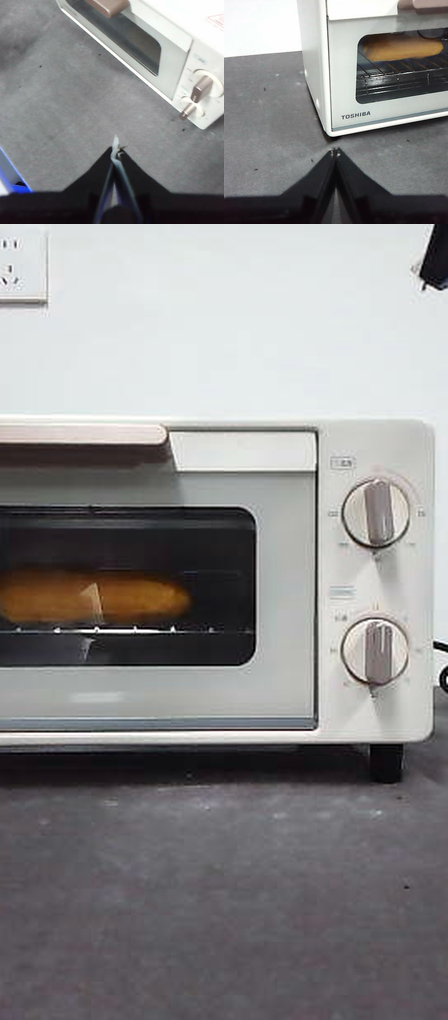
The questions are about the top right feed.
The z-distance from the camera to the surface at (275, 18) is 650 mm.
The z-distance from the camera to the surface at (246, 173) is 275 mm.
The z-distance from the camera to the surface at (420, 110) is 309 mm.
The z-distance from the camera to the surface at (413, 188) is 249 mm.
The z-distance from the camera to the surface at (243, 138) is 335 mm.
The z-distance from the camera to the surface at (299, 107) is 409 mm.
